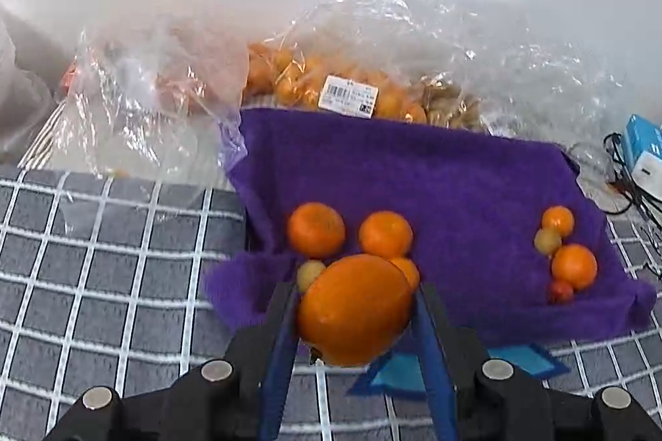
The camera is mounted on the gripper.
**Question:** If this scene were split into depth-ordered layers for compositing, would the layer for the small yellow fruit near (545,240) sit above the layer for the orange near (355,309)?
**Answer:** no

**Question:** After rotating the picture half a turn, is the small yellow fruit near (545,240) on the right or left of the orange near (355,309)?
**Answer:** left

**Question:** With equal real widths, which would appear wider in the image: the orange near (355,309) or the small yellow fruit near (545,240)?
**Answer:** the orange

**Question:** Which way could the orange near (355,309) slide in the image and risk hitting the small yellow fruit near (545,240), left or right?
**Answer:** right

